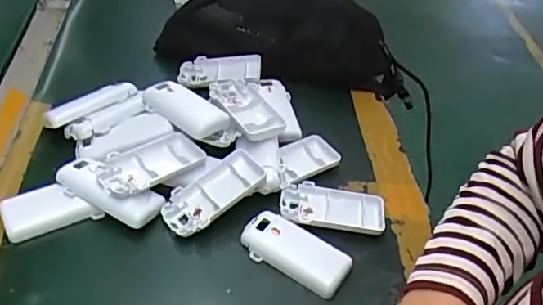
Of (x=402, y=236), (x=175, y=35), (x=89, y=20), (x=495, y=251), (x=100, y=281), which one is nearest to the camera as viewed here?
(x=495, y=251)

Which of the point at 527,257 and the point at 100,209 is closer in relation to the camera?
the point at 527,257

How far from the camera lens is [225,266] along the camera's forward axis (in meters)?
0.44

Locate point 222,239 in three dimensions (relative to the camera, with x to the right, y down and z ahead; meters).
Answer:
(-0.044, 0.077, 0.456)

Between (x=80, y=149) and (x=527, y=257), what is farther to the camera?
(x=80, y=149)

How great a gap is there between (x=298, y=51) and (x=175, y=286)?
0.33m

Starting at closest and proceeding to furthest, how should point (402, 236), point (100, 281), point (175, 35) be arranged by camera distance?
point (100, 281) < point (402, 236) < point (175, 35)

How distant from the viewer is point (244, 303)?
410 millimetres

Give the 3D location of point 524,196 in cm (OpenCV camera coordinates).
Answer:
(18.6, 3.3, 37.4)

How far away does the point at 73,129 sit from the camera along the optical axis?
510mm

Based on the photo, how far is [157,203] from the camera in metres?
0.46

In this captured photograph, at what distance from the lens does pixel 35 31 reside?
66.4 centimetres

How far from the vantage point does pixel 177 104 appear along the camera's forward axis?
1.721 feet

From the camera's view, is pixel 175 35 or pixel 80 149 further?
pixel 175 35

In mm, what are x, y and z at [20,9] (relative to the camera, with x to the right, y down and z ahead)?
(-337, -192, 708)

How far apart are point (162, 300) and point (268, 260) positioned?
93mm

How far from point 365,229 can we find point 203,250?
0.14m

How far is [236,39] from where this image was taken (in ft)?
2.08

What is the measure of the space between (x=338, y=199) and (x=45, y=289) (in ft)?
0.86

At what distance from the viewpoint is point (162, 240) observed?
44.5 cm

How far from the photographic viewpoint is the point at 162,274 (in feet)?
1.40

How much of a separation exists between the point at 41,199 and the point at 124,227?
7.7 centimetres

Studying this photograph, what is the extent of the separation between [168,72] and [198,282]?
1.156ft
